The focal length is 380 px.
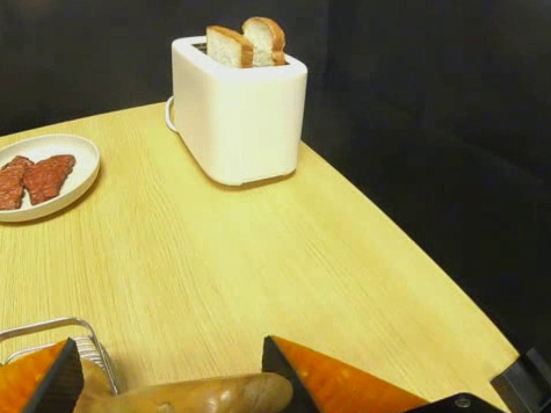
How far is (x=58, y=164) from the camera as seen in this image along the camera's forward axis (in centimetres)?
45.1

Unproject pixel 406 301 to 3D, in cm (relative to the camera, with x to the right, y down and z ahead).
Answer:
(13.1, 10.1, 33.4)

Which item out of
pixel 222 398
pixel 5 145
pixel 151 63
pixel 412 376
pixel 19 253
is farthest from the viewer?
pixel 151 63

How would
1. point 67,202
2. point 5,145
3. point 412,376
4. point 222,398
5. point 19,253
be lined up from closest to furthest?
1. point 222,398
2. point 412,376
3. point 19,253
4. point 67,202
5. point 5,145

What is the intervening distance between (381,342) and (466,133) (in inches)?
18.59

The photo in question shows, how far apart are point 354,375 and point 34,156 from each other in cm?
53.9

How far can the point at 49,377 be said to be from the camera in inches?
3.87

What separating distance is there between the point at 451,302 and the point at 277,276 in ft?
0.60

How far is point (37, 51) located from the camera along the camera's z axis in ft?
1.68

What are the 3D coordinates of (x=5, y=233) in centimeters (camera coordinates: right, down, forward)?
(-31.2, 4.3, 35.2)

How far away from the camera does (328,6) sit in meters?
0.72

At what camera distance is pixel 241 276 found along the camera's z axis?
1.132 ft

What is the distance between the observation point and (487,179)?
591mm

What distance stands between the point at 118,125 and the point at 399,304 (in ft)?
1.74

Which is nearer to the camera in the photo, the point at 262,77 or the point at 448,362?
the point at 448,362

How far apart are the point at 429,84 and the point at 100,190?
0.59 meters

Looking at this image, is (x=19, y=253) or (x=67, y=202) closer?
(x=19, y=253)

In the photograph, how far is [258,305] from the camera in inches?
12.59

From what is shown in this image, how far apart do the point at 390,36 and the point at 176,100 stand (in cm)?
44.6

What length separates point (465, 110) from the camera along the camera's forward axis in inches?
22.77

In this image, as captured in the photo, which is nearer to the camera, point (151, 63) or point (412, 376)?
point (412, 376)

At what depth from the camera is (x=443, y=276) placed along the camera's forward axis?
0.36m

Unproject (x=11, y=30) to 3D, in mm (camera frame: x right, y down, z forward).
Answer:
(-440, -355, 460)
